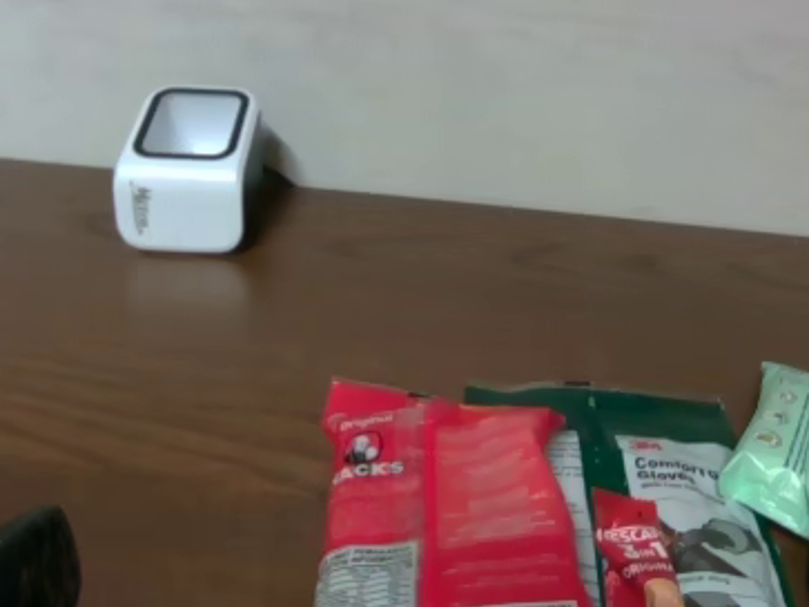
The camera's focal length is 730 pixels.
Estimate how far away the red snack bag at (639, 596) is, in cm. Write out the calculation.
Actual span ≈ 2.7 cm
Endpoints: (608, 600), (681, 592)
Span in the image = √((681 - 608)² + (600 - 592)²) = 73 px
Depth = focal length · actual span / span in the image = 730 · 2.7 / 73 = 27.0 cm
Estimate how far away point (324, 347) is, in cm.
42.8
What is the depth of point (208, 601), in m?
0.278
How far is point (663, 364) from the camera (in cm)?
43.0
